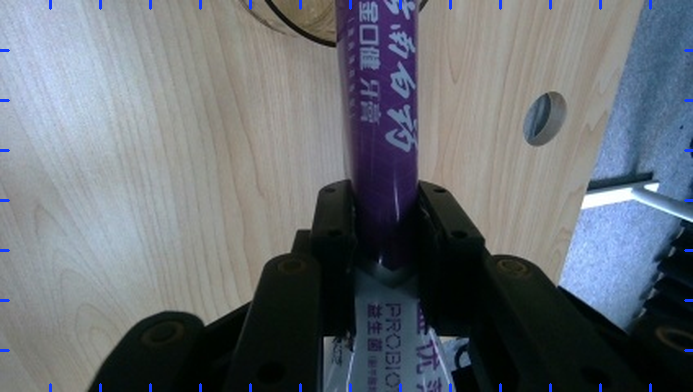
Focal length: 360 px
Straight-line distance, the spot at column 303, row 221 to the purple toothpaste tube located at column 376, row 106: 0.20 m.
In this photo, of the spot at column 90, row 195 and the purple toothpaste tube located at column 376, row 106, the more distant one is the spot at column 90, row 195.
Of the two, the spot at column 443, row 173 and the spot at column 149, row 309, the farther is the spot at column 443, row 173.
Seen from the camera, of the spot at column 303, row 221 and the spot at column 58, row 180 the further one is the spot at column 303, row 221.
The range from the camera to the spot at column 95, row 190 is 0.22 m.
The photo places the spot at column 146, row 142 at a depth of 0.21 m.
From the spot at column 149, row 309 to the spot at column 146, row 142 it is 0.13 m.
